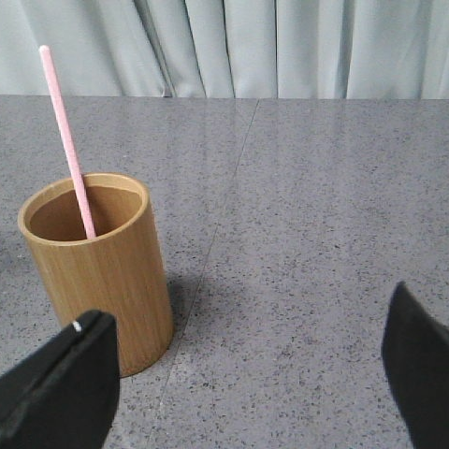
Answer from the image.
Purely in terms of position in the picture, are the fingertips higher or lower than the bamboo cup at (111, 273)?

In the picture, the fingertips appear lower than the bamboo cup at (111, 273).

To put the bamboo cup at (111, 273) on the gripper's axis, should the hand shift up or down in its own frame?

It's down in the gripper's frame.

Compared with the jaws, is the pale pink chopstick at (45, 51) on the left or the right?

Easy: left.

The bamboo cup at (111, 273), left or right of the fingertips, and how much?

Around 8.2 cm left.

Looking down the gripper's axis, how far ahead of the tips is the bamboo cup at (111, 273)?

About 15.6 cm, forward only.

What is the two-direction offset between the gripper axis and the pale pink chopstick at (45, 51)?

Shift 13.2 cm left and 6.3 cm up.

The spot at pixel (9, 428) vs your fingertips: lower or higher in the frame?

The spot at pixel (9, 428) is lower in the frame.

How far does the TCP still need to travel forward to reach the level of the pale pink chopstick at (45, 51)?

22.6 cm in the pointing direction.

